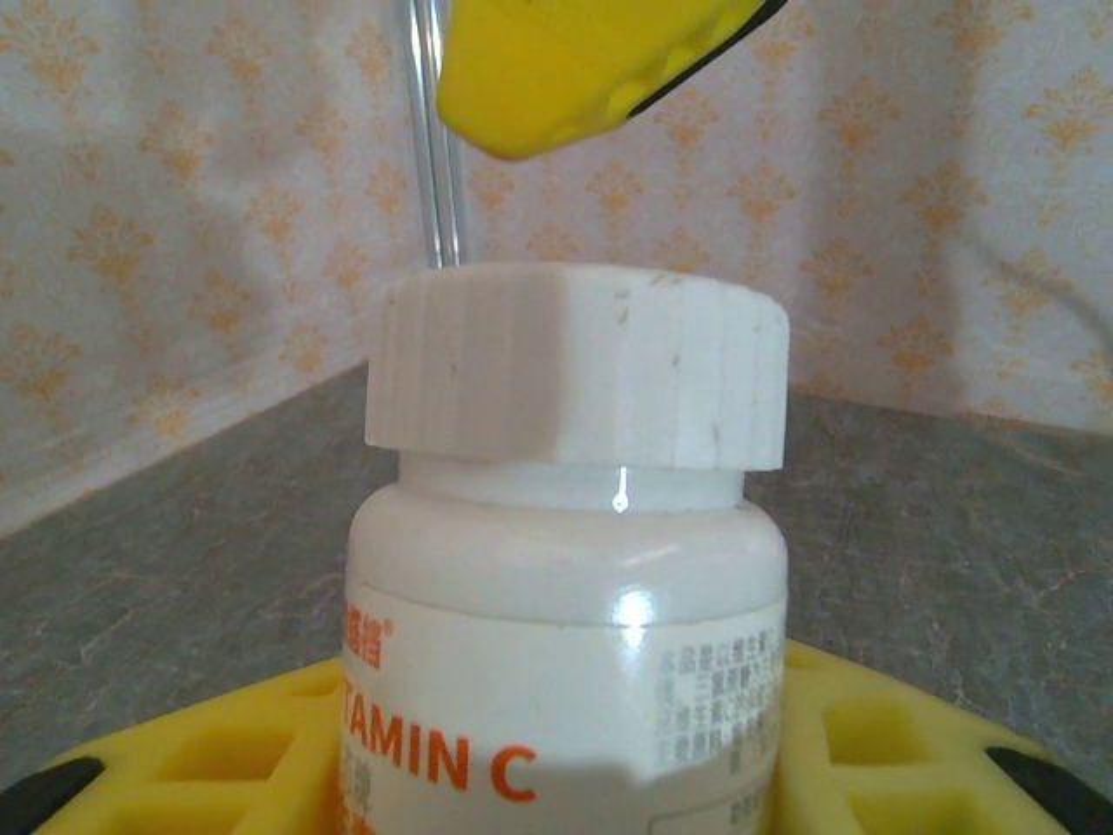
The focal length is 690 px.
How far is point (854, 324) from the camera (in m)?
0.606
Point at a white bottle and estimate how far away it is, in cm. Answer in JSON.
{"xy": [566, 618], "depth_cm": 5.0}
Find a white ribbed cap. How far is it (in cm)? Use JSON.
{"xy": [553, 364], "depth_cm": 5.1}
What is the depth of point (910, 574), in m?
0.371
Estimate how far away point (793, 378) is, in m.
0.651
